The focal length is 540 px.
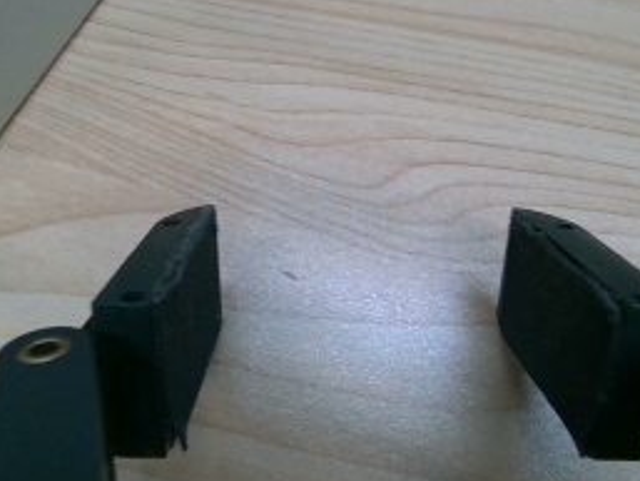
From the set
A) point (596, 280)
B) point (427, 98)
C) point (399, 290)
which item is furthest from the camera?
point (427, 98)

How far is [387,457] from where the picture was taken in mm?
94

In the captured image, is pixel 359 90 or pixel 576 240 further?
pixel 359 90

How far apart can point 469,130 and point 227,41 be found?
66mm

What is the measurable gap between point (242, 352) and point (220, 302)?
0.01 m

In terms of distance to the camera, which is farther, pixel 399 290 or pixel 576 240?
pixel 399 290

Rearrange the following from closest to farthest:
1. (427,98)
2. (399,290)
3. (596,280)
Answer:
(596,280)
(399,290)
(427,98)

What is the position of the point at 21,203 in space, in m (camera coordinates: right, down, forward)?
(-0.065, -0.008, 0.116)

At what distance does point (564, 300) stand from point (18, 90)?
0.12 m

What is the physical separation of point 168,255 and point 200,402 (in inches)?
1.36

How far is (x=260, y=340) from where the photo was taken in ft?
0.34

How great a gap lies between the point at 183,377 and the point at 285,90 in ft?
0.27

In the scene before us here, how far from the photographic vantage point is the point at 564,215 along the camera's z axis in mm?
117

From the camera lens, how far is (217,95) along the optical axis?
5.19 inches

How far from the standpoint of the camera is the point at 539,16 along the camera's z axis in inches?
5.79

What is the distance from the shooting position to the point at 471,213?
0.383ft

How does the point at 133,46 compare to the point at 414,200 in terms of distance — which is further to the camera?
the point at 133,46

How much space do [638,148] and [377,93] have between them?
0.06 metres

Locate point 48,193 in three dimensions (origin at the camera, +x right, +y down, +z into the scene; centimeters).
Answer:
(-6.0, -1.0, 11.8)

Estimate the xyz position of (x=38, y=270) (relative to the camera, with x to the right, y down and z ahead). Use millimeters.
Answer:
(-57, 6, 109)

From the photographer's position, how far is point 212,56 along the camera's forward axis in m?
0.14

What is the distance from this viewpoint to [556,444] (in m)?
0.10

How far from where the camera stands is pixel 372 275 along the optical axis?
0.11 metres
